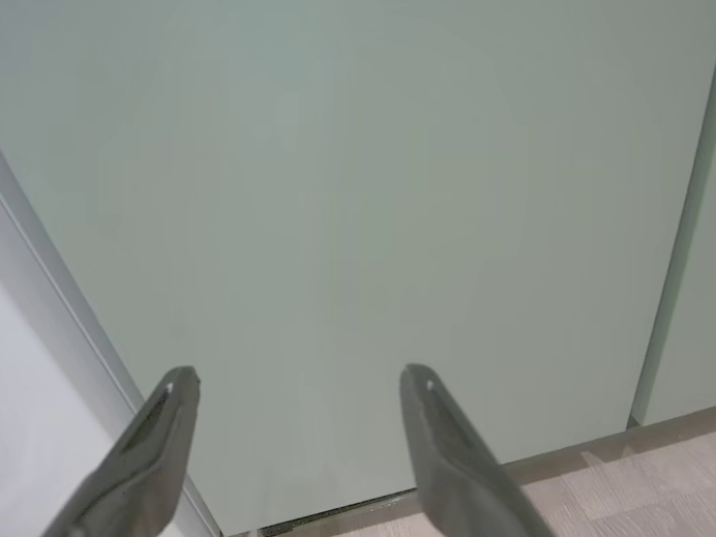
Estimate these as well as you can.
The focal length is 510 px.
From where the picture was taken, pixel (535,350) is about 43.6 cm away.
Pixel (558,294) is more remote from the camera than pixel (161,272) by 9.3 cm.
In terms of distance to the camera, between pixel (335,498) and pixel (433,71) the larger belongs to pixel (335,498).
The distance between the lens and pixel (57,297) is 30.9 cm.
Pixel (335,498) lies at a distance from pixel (57,297) of about 31.9 cm.
